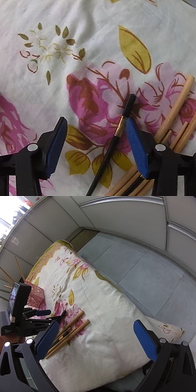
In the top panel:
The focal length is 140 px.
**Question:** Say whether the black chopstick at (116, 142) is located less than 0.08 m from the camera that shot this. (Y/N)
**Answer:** N.

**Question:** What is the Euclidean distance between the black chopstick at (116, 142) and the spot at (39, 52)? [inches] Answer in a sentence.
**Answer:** The distance separating the black chopstick at (116, 142) and the spot at (39, 52) is roughly 5 in.

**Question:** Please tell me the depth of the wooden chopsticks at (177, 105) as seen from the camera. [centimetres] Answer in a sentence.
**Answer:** The wooden chopsticks at (177, 105) sits 12 cm from the camera.

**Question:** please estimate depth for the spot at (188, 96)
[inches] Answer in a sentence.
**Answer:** The camera is separated from the spot at (188, 96) by 5 in.

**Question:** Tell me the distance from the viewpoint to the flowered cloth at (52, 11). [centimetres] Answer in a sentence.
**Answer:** The depth of the flowered cloth at (52, 11) is 13 cm.

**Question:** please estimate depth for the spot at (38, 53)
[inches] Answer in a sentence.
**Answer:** The spot at (38, 53) appears at a camera distance of 5 in.

